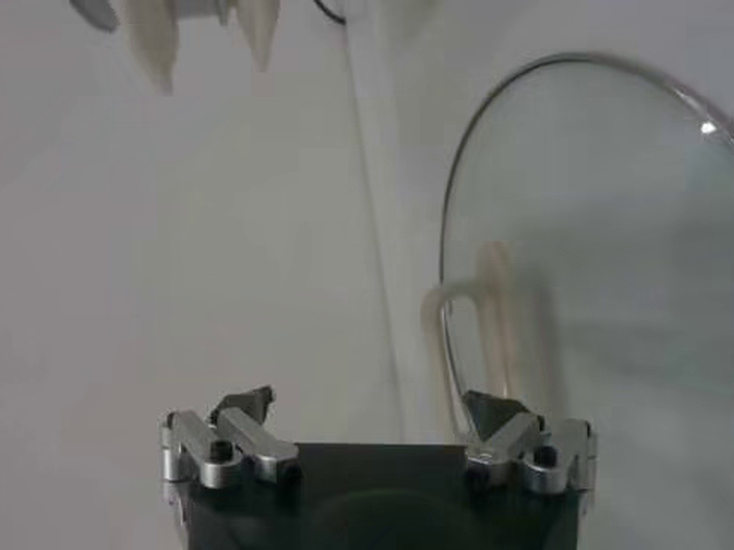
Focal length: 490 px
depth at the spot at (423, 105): 405 mm
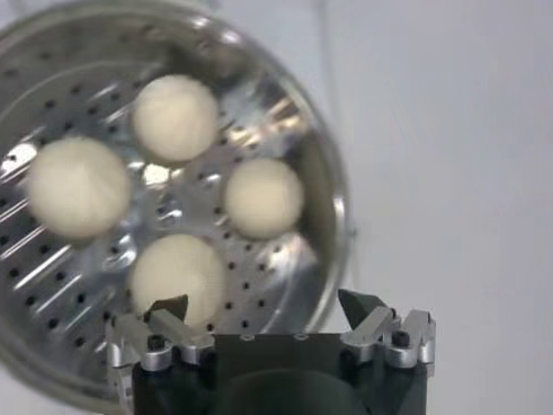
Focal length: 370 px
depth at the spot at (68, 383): 227 mm
